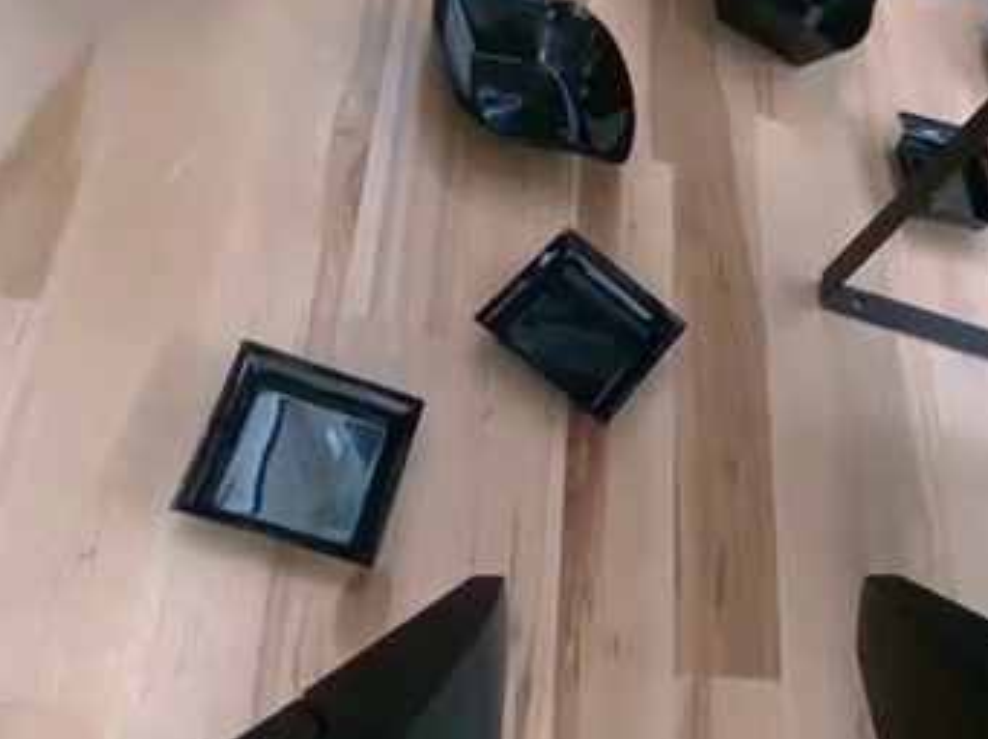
Query: Would the square mini plate at [305, 447] appear on the right or left if this photo were shown unmirrored?
Result: Left.
Query: Would pulling the square mini plate at [305, 447] to the left bring it closer to the centre of the photo?
Result: No.
Query: Which way does the small glossy black square plate at [974, 204] travel if it's shoved outward, away from the photo's middle, right or left?
Result: Right.
